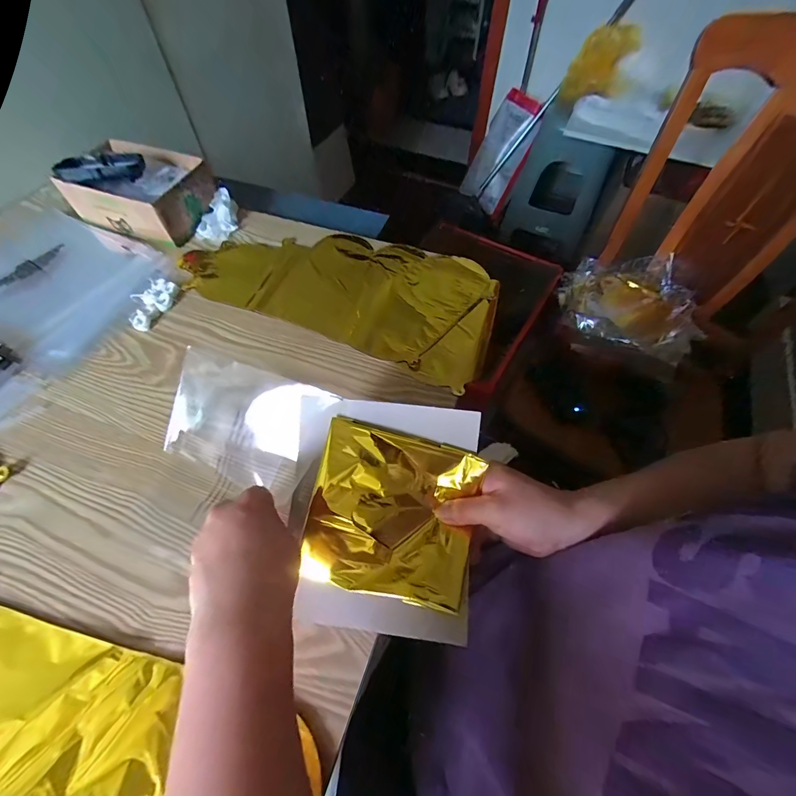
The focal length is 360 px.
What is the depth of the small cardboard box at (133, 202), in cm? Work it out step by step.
Opposite edges: (52, 176), (205, 209)
Physical size ≈ 23.9 cm
Apparent size = √((205 − 52)² + (209 − 176)²) = 157 px
Depth = focal length × physical size / apparent size = 360 × 23.9 / 157 = 54.8 cm
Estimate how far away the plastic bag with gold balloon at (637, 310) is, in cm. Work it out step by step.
Opposite edges: (559, 303), (694, 303)
Physical size ≈ 29.7 cm
Apparent size = 694 − 559 = 135 px
Depth = focal length × physical size / apparent size = 360 × 29.7 / 135 = 79.2 cm
